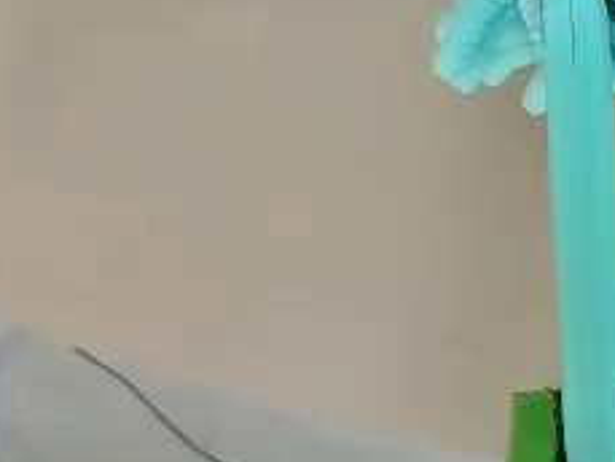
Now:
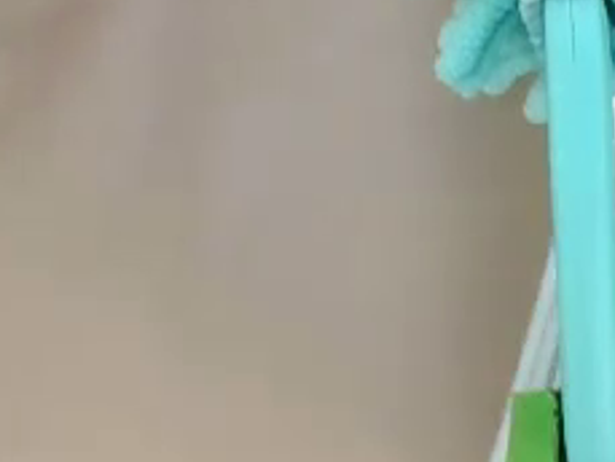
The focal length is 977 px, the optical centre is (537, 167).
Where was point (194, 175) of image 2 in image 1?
out of view
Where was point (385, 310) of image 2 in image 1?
out of view
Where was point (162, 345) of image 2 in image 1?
out of view
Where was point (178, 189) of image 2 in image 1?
out of view
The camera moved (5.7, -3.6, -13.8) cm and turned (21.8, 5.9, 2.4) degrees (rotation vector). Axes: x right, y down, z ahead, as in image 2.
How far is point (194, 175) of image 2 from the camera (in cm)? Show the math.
Match in image 1: out of view, so can't triangulate
Estimated depth ≈ 57.1 cm
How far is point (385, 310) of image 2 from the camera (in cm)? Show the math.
Match in image 1: out of view, so can't triangulate
Estimated depth ≈ 58.7 cm
